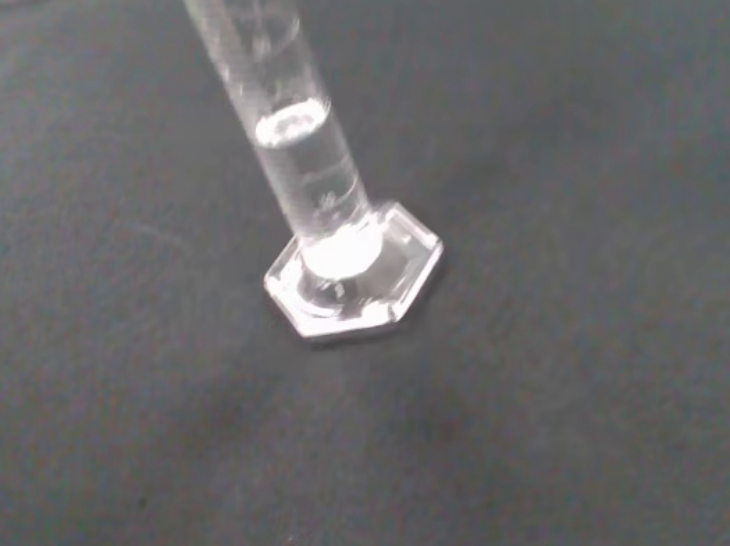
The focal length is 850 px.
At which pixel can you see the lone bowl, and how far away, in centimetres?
I'd need a view that shows the lone bowl, and this one doesn't.
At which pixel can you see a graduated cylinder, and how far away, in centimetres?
(x=276, y=84), 23.3 centimeters
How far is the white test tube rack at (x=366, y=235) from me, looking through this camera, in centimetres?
This photo doesn't show any white test tube rack.
